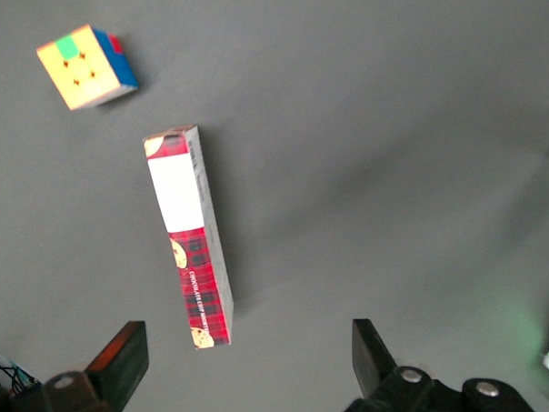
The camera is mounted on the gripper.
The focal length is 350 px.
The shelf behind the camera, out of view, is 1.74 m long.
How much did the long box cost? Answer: Can't tell from the photo
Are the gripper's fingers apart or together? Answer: Wide apart
Next: pixel (333,305) or the puzzle cube seen at (85,66), which is closer to the camera? Answer: The puzzle cube seen at (85,66), I think.
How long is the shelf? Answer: 1.74 m
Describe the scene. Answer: A puzzle cube and a long box with a red plaid pattern and pictures of cookies lie on a plain grey surface. Two dark gripper fingers reach in from the bottom edge, and soft shadows cross the surface on the right.
